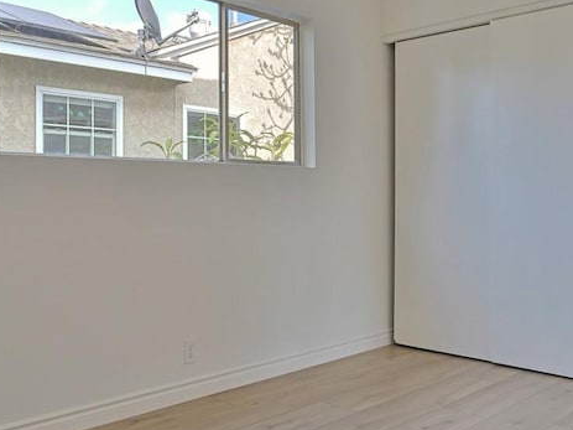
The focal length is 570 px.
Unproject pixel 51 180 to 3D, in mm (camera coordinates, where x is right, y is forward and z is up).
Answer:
(-1041, 2498, 153)

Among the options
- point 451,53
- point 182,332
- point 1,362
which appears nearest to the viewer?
point 1,362

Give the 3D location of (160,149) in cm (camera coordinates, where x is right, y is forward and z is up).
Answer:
(-67, 301, 35)

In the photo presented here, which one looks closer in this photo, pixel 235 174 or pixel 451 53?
pixel 235 174

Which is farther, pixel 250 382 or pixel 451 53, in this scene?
pixel 451 53

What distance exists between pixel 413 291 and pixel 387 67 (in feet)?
5.39

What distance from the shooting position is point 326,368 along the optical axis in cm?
363

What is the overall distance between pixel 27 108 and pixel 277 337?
75.2 inches

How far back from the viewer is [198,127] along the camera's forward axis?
319cm

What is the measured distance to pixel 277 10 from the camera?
11.6 feet

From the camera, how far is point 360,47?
4.05 metres

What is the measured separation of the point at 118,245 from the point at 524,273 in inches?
95.3

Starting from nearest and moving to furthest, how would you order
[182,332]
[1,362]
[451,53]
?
1. [1,362]
2. [182,332]
3. [451,53]

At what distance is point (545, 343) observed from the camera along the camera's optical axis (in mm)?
3507

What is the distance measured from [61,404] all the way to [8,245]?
2.50 ft

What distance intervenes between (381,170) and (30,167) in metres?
2.54

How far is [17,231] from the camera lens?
2.40 metres

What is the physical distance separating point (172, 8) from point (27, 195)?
52.2 inches

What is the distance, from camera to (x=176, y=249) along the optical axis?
9.71ft

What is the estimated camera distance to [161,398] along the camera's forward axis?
9.52 ft

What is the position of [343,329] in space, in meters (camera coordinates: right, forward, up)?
(0.38, 3.92, -0.77)

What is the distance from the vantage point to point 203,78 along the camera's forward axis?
3.22 metres
